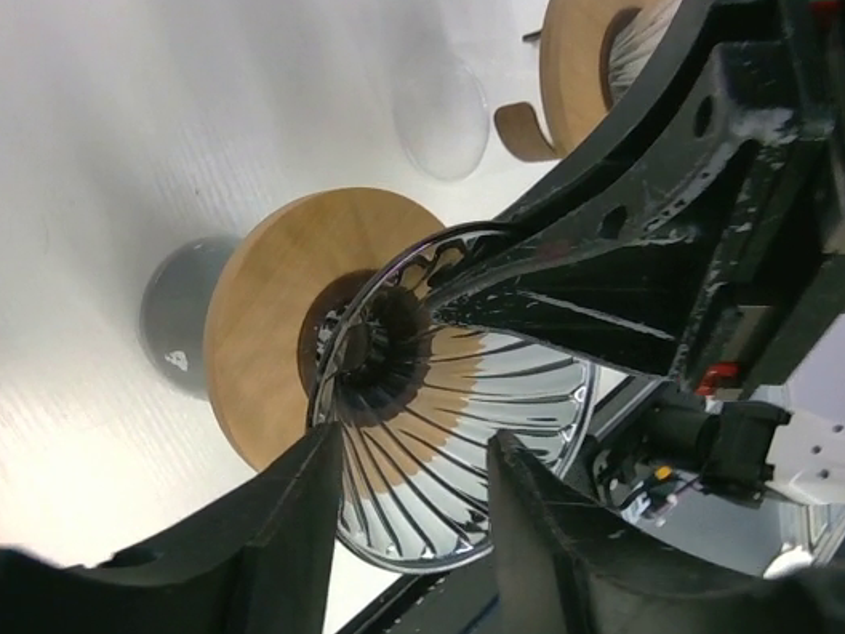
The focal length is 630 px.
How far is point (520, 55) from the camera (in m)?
0.455
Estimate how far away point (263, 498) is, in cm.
9.8
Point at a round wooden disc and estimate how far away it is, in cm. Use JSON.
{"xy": [328, 236], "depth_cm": 21.7}
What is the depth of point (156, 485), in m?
0.336
